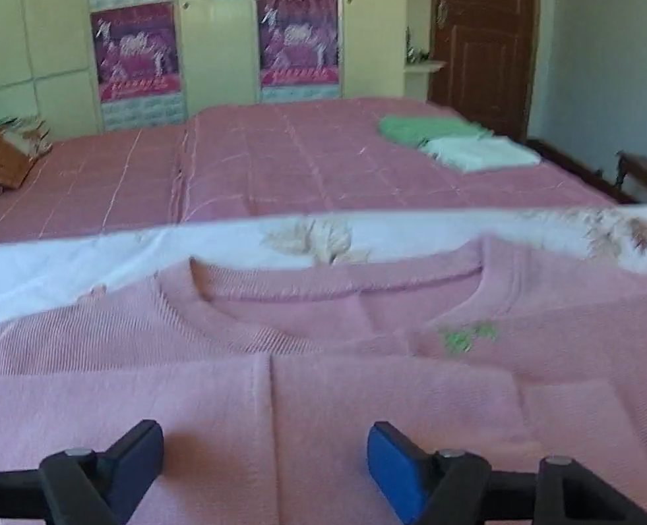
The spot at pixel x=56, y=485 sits 7.4 centimeters from the camera.
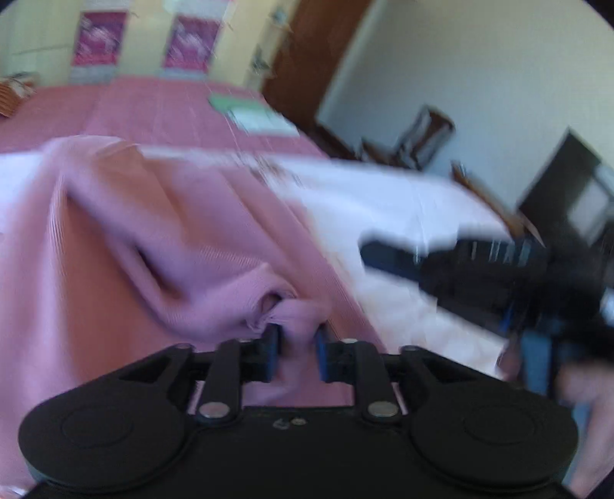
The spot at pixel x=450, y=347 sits 23.9 centimeters from the camera.
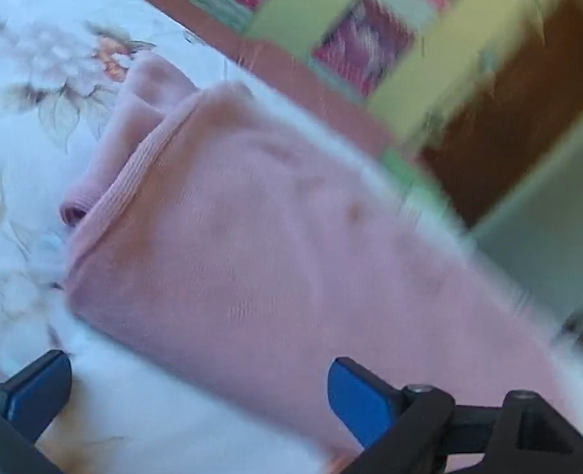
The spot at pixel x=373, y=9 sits 226.5 centimeters from the camera.
